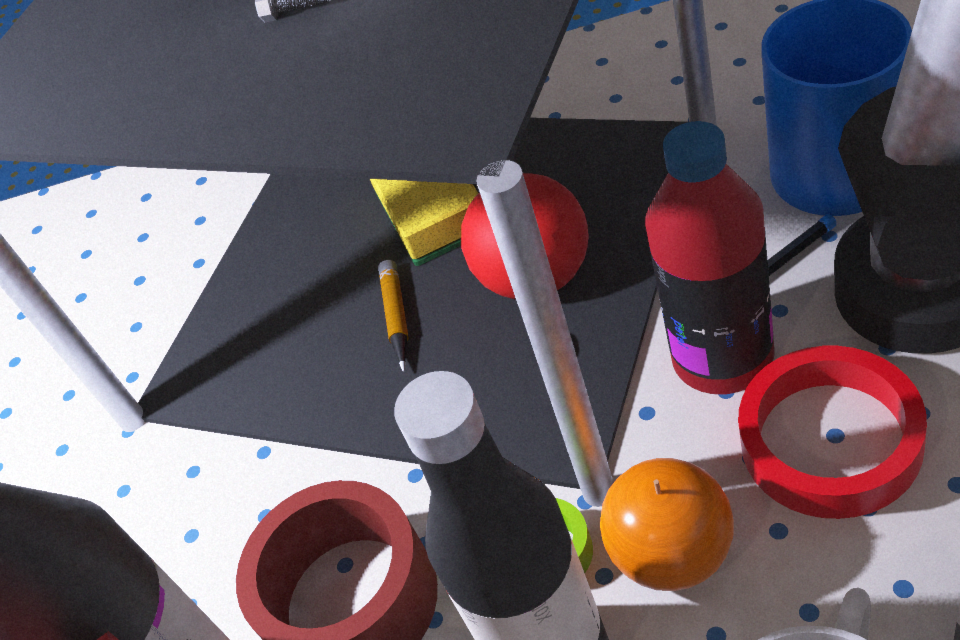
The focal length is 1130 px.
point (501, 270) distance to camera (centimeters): 69.6
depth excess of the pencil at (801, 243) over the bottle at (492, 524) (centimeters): 26.3
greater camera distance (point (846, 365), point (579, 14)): point (579, 14)
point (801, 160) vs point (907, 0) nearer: point (801, 160)
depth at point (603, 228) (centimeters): 76.5
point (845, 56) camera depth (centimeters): 73.1
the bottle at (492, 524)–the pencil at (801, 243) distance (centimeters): 35.3
